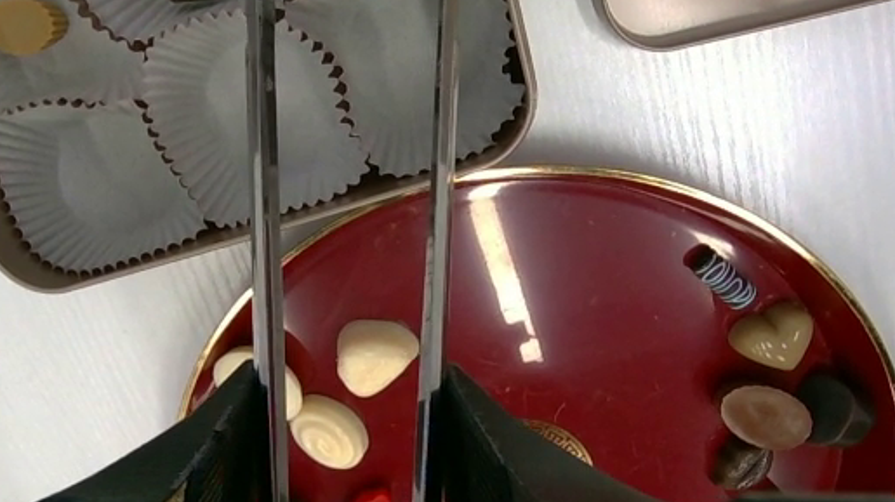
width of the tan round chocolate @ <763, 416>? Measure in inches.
0.9
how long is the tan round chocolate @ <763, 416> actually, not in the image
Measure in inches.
1.4
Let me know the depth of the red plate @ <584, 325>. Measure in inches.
10.9
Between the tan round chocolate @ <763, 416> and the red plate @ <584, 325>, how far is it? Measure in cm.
7.8
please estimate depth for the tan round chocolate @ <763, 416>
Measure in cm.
26.8
